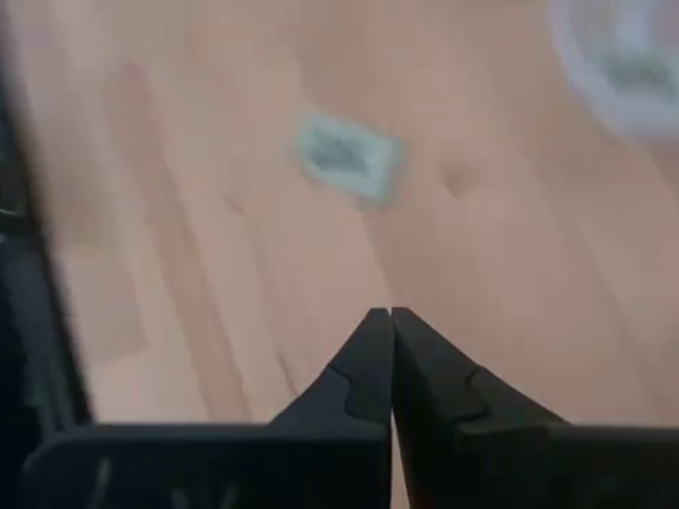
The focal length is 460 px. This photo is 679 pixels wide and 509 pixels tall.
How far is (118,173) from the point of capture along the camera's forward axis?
0.972ft

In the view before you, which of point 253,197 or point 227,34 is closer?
point 253,197

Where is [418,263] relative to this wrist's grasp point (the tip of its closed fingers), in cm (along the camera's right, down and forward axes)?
(2.9, -1.4, 13.2)

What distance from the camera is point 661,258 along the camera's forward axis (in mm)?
214

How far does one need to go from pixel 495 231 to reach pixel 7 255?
301 mm

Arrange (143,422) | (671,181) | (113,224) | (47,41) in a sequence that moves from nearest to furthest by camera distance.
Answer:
(671,181), (143,422), (113,224), (47,41)

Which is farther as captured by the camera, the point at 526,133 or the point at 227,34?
the point at 227,34

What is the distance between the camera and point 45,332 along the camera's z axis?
0.930ft

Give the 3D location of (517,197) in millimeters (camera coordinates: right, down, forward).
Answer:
(91, -29, 234)

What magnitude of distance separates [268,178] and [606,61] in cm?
19.0

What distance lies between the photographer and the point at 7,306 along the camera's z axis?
0.971 feet

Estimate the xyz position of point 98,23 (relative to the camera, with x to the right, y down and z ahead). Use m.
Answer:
(-0.169, -0.162, 0.321)

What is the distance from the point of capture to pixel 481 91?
0.813ft

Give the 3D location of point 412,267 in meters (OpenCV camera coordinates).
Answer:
(0.038, 0.007, 0.241)

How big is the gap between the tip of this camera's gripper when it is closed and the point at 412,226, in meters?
0.142

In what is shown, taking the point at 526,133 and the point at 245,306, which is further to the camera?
the point at 245,306

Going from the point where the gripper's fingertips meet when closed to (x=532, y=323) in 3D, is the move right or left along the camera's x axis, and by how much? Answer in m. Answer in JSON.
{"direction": "right", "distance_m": 0.082}

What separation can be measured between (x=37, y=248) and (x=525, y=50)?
31.6cm

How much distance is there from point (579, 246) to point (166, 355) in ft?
0.757

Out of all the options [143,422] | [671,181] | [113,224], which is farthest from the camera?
[113,224]

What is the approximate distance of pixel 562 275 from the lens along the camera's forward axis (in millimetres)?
223

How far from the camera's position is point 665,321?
0.209m

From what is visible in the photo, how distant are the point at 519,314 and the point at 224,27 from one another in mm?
249

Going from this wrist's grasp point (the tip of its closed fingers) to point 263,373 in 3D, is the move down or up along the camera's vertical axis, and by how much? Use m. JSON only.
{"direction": "down", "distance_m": 0.047}

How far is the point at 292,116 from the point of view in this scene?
27.3 centimetres

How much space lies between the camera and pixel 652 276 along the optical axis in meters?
0.214

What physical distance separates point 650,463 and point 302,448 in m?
0.027
